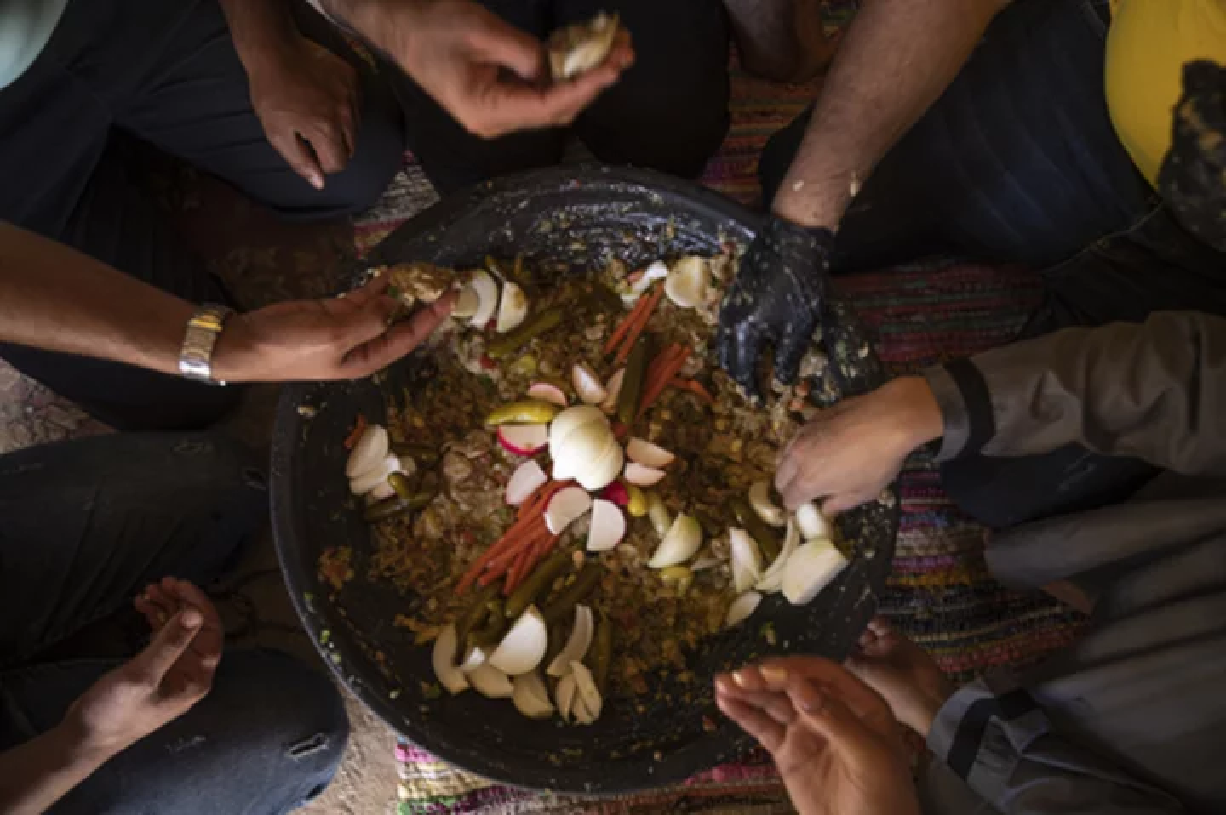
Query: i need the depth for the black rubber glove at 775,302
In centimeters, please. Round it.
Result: 109
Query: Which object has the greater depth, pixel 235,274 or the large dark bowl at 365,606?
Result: pixel 235,274
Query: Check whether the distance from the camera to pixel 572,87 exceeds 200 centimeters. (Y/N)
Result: N
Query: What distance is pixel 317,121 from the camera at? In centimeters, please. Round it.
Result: 122
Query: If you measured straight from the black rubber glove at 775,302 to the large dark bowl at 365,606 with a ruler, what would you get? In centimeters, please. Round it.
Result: 49
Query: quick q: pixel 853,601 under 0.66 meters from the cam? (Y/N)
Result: N
